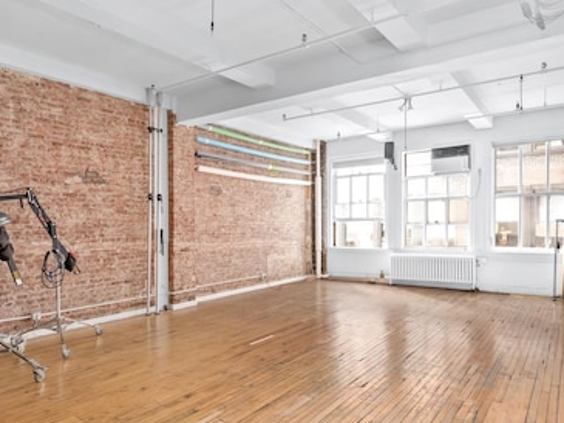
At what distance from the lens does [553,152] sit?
837 cm

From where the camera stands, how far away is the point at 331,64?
5.62 meters

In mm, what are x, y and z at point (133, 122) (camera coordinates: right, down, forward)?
(-2355, -1400, 6858)

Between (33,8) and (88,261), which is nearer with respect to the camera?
(33,8)

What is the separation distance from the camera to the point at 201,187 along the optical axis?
8.19m

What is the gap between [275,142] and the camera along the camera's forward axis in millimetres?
10196

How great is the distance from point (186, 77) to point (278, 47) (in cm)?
185

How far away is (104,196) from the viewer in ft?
21.0

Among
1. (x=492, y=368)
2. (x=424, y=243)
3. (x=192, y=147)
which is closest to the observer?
(x=492, y=368)

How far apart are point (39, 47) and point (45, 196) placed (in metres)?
1.88

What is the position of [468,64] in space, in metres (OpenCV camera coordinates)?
(2.10, -1.64, 4.81)

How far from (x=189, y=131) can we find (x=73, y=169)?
2.24m

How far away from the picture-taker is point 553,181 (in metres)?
8.36

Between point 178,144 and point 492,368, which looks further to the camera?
point 178,144

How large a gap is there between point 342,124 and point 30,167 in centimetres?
612

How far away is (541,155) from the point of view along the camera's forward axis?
8.47 m

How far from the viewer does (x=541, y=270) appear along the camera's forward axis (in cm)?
821

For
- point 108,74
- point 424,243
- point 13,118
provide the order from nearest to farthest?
point 13,118 < point 108,74 < point 424,243

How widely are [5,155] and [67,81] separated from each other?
4.40 feet

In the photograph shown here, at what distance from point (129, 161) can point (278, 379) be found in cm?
441

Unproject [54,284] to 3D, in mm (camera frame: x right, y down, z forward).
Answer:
(-3027, 989, 5677)

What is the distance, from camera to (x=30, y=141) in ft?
18.3

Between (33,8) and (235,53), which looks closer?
(33,8)
